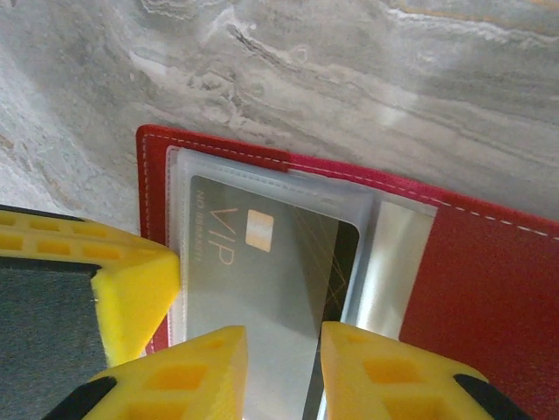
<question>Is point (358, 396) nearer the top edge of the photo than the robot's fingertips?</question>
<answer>No.</answer>
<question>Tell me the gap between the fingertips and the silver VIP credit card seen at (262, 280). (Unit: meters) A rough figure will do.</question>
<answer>0.02m.</answer>
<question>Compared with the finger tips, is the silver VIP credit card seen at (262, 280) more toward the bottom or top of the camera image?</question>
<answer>Top.</answer>
